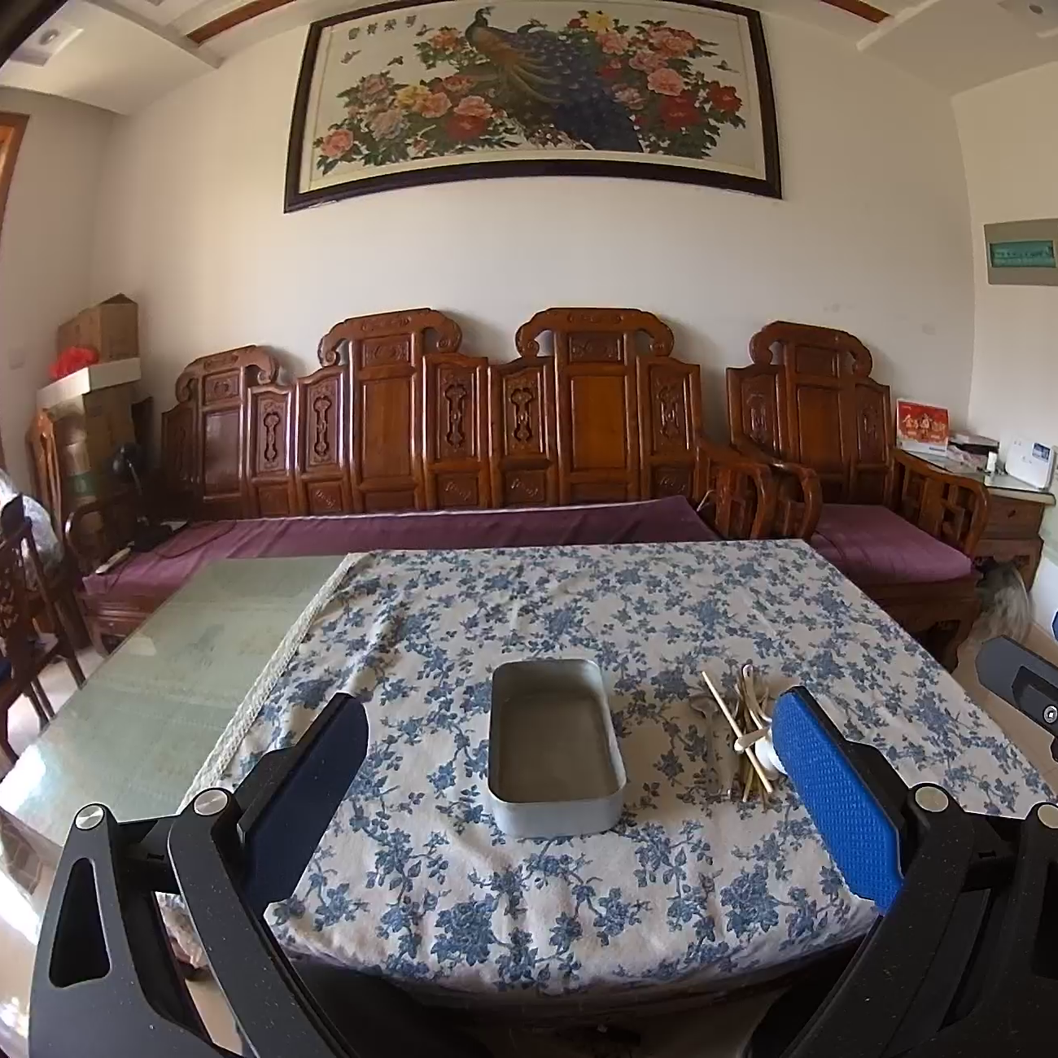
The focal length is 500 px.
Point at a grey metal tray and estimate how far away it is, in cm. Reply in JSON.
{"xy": [554, 754], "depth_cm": 50.1}
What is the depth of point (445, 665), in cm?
64.8
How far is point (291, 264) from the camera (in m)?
1.404
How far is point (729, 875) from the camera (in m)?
0.352
